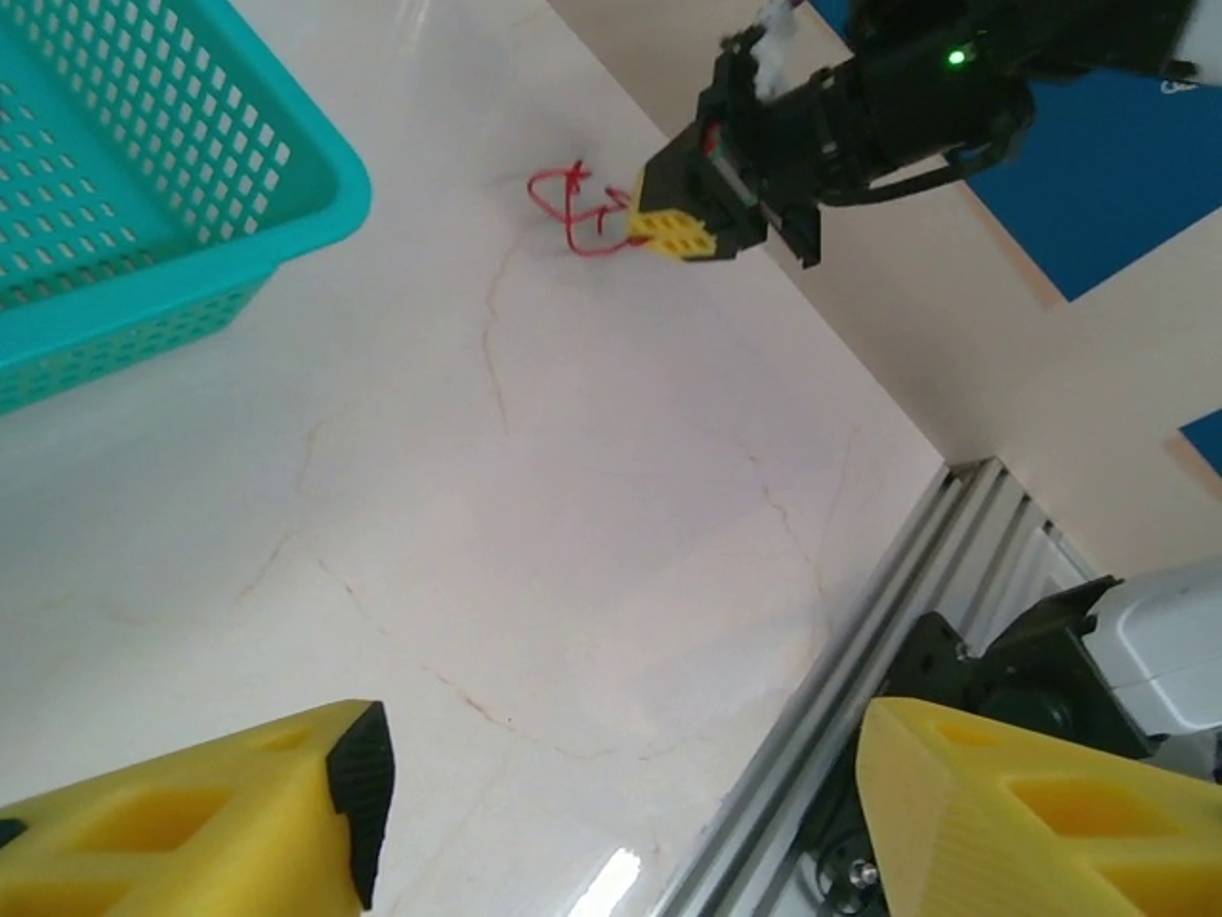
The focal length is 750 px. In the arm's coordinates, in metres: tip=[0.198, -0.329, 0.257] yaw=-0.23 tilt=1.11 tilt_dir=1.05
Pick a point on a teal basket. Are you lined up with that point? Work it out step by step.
Teal basket: pixel (134, 172)
Where the gripper would land if lowered straight down: (293, 877)
Offset right in the picture ≈ -0.137 m
Offset up in the picture ≈ 0.280 m
Picture right, in the arm's axes = (cos(yaw), sin(yaw)) = (cos(-0.23), sin(-0.23)) = (0.974, -0.228)
Picture up, in the arm's axes = (-sin(yaw), cos(yaw)) = (0.228, 0.974)
Move = offset right * picture right + offset up * picture up = -0.137 * (0.974, -0.228) + 0.280 * (0.228, 0.974) = (-0.070, 0.304) m
Target = tip + move = (0.198, -0.329) + (-0.070, 0.304) = (0.128, -0.025) m
Length of the move = sqrt((-0.070)^2 + 0.304^2) = 0.312 m
Lined up (within 0.02 m)? 0.312 >= 0.02, so no
